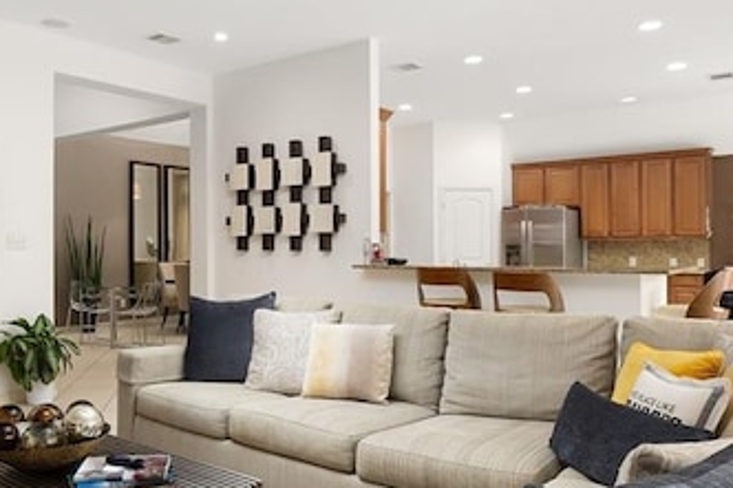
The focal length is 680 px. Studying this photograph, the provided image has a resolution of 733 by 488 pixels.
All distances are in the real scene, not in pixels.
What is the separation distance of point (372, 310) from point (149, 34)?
10.3ft

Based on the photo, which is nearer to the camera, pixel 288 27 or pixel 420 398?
pixel 420 398

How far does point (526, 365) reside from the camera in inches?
110

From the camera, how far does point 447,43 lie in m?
5.69

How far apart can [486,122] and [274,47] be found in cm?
440

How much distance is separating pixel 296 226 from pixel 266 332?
2512 mm

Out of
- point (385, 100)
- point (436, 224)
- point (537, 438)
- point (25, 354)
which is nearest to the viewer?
point (537, 438)

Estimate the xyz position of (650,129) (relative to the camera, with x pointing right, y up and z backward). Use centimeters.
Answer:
(324, 132, -836)

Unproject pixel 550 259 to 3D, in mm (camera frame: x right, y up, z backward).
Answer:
(2186, -199, -8519)

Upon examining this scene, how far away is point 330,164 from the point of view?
5605 millimetres

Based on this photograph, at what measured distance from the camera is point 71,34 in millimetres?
5072

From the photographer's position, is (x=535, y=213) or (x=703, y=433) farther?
(x=535, y=213)

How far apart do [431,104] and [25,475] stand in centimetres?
684

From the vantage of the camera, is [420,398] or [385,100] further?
[385,100]

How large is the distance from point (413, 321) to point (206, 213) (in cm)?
372

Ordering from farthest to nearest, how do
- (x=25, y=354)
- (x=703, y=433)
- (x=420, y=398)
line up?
(x=25, y=354), (x=420, y=398), (x=703, y=433)

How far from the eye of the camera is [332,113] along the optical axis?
567cm

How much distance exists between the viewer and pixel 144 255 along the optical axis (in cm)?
997

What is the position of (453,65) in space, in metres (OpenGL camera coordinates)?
(0.77, 1.63, -6.40)

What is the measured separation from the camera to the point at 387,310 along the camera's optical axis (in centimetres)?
330

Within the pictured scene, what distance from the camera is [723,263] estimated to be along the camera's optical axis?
26.3ft

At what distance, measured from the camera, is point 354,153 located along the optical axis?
5534mm

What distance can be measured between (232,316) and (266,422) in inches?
35.0
